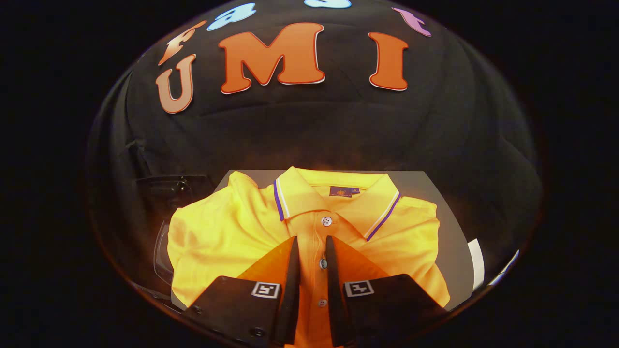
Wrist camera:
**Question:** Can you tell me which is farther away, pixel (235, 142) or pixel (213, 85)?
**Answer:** pixel (235, 142)

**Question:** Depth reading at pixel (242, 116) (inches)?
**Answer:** 20 inches

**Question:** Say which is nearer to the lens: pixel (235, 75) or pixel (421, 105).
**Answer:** pixel (235, 75)

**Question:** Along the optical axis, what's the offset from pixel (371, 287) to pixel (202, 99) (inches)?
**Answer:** 15 inches

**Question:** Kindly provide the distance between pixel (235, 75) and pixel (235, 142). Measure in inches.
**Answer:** 13 inches

